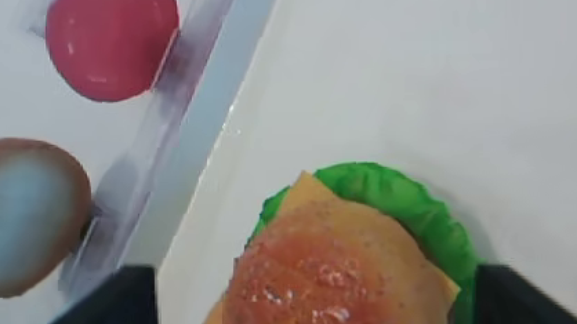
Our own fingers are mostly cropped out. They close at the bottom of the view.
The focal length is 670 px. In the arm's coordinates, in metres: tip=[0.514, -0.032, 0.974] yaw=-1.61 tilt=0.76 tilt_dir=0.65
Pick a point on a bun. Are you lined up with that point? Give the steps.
Bun: pixel (0, 215)
Going straight down, the gripper lands at: (547, 303)
Offset right in the image ~ -0.264 m
Offset up in the image ~ 0.044 m
Image right, in the arm's axes = (cos(yaw), sin(yaw)) = (cos(-1.61), sin(-1.61)) = (-0.039, -0.999)
Image up, in the arm's axes = (-sin(yaw), cos(yaw)) = (0.999, -0.039)
Move = offset right * image right + offset up * image up = -0.264 * (-0.039, -0.999) + 0.044 * (0.999, -0.039) = (0.054, 0.262) m
New position = tip + move = (0.514, -0.032) + (0.054, 0.262) = (0.568, 0.230) m
Distance to move = sqrt(0.054**2 + 0.262**2) = 0.268 m
Lined up (within 0.02 m)? 0.268 >= 0.02, so no
